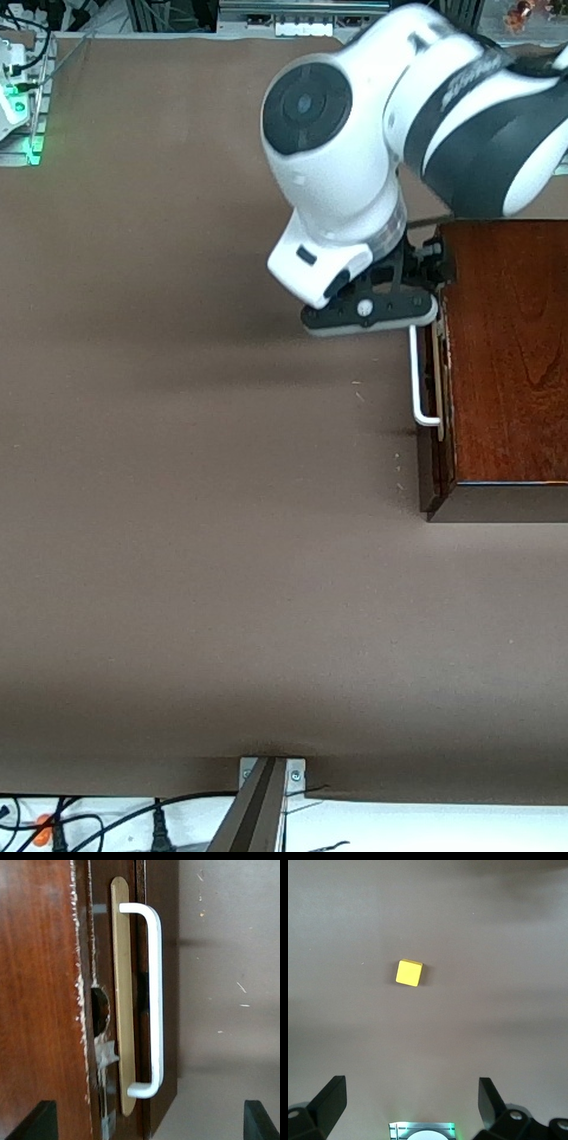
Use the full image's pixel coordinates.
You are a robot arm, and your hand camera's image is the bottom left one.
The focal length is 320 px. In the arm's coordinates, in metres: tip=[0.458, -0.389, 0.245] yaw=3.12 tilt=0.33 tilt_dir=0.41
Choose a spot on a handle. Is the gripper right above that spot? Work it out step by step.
Handle: at (152, 1000)
Where the gripper would land: (222, 993)
Offset right in the image ~ -0.033 m
Offset up in the image ~ 0.030 m, ignoring height (the point only appears below the landing spot because of the viewpoint)
Image right, in the arm's axes = (cos(yaw), sin(yaw)) = (cos(3.12), sin(3.12)) = (-1.000, 0.022)
Image up, in the arm's axes = (-sin(yaw), cos(yaw)) = (-0.022, -1.000)
Move = offset right * image right + offset up * image up = -0.033 * (-1.000, 0.022) + 0.030 * (-0.022, -1.000) = (0.032, -0.031) m
Goal = tip + move = (0.458, -0.389) + (0.032, -0.031) = (0.490, -0.420) m
Length of the move = sqrt(0.032**2 + (-0.031)**2) = 0.045 m
Lined up (within 0.02 m)? 0.045 >= 0.02, so no
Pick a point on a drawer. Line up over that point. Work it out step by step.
Drawer: at (152, 952)
Where the gripper would land: (222, 993)
Offset right in the image ~ -0.033 m
Offset up in the image ~ 0.069 m
Image right, in the arm's axes = (cos(yaw), sin(yaw)) = (cos(3.12), sin(3.12)) = (-1.000, 0.022)
Image up, in the arm's axes = (-sin(yaw), cos(yaw)) = (-0.022, -1.000)
Move = offset right * image right + offset up * image up = -0.033 * (-1.000, 0.022) + 0.069 * (-0.022, -1.000) = (0.031, -0.070) m
Goal = tip + move = (0.458, -0.389) + (0.031, -0.070) = (0.489, -0.459) m
Length of the move = sqrt(0.031**2 + (-0.070)**2) = 0.077 m
Already lined up (within 0.02 m)? 0.077 >= 0.02, so no
